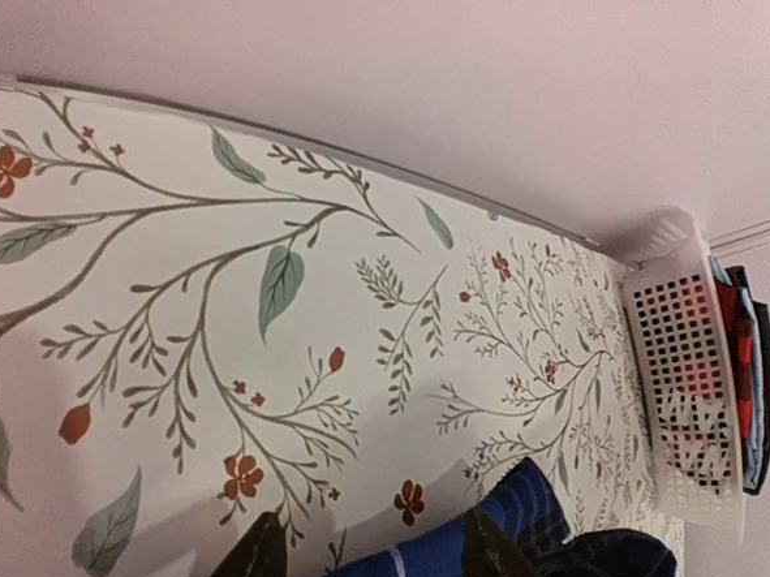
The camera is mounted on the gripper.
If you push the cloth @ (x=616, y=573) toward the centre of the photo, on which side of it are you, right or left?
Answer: Right
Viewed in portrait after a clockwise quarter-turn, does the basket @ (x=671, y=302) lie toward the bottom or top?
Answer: Bottom
